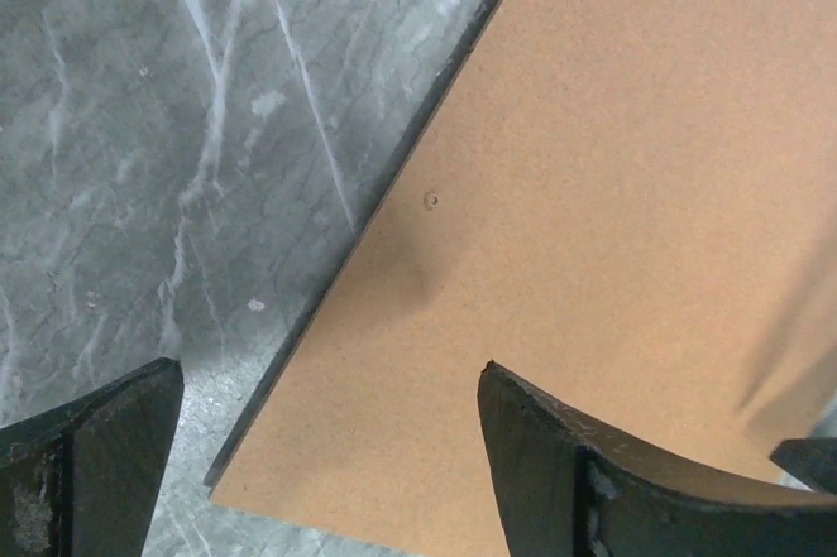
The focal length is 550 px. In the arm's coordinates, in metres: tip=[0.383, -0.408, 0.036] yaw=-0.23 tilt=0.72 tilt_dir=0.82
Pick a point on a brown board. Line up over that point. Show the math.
Brown board: at (642, 255)
Going straight down, the gripper lands at: (306, 350)
Offset right in the picture ≈ 0.134 m
Offset up in the picture ≈ 0.020 m
Picture right, in the arm's axes = (cos(yaw), sin(yaw)) = (cos(-0.23), sin(-0.23)) = (0.974, -0.228)
Picture up, in the arm's axes = (-sin(yaw), cos(yaw)) = (0.228, 0.974)
Move = offset right × picture right + offset up × picture up = 0.134 × (0.974, -0.228) + 0.020 × (0.228, 0.974) = (0.135, -0.011) m
New position = tip + move = (0.383, -0.408) + (0.135, -0.011) = (0.518, -0.419) m
Distance to move = √(0.135² + (-0.011)²) = 0.135 m
Lined up before the move (within 0.02 m)? 0.135 ≥ 0.02, so no
